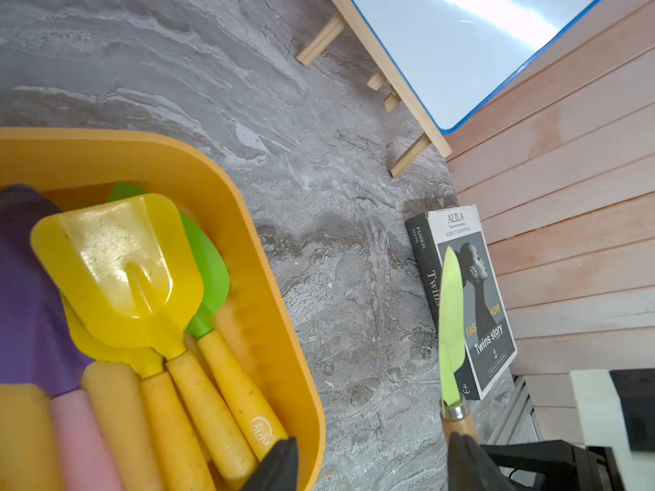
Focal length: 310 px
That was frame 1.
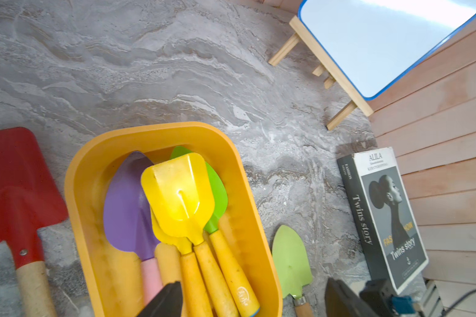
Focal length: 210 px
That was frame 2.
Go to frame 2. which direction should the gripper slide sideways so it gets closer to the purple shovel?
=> left
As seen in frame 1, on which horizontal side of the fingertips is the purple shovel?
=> left
